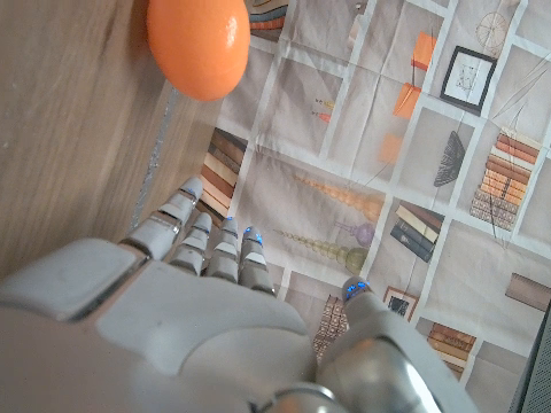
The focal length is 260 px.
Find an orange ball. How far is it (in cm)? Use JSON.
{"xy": [200, 43], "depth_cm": 16.5}
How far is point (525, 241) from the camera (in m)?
0.56
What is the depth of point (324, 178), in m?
0.54
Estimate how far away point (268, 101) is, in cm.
53.1
